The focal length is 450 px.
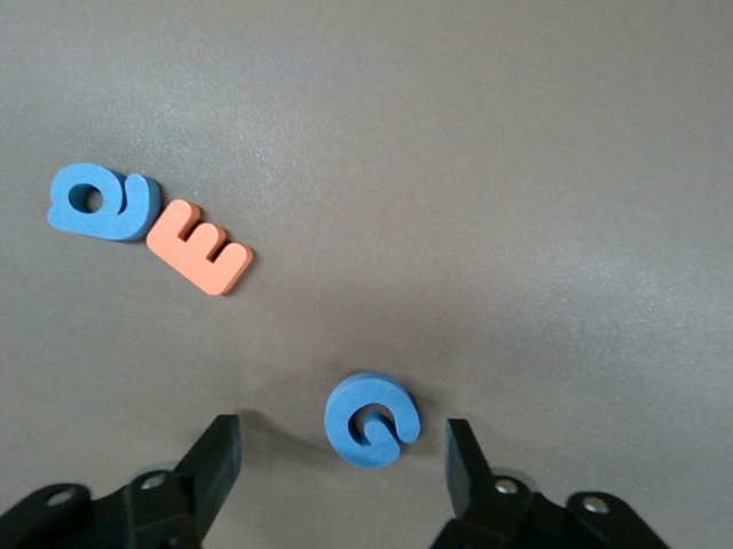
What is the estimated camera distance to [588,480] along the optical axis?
0.531 feet

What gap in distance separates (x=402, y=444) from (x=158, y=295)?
10.2 centimetres

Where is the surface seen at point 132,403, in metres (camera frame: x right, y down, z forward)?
(-0.086, 0.045, 0.159)

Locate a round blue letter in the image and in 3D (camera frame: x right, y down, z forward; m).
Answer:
(372, 420), at (0.001, 0.049, 0.153)

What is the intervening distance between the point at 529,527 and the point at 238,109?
5.89 inches

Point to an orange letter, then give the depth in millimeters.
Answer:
(201, 246), 147 millimeters

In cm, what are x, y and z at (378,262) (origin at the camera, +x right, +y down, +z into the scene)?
(0.3, -0.6, 15.5)

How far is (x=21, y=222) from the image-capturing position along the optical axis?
15.4 cm

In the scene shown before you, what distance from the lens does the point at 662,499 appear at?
0.163 m

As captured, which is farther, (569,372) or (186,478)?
(569,372)

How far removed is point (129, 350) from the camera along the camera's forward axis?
0.517 ft

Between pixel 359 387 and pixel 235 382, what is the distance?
45 mm

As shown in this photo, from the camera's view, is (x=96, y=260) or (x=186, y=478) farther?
(x=96, y=260)

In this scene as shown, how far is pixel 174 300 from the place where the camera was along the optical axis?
0.512 ft

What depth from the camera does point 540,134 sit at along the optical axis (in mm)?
152

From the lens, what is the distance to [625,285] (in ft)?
0.511

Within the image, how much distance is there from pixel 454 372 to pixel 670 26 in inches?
5.46

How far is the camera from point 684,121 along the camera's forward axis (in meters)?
0.151
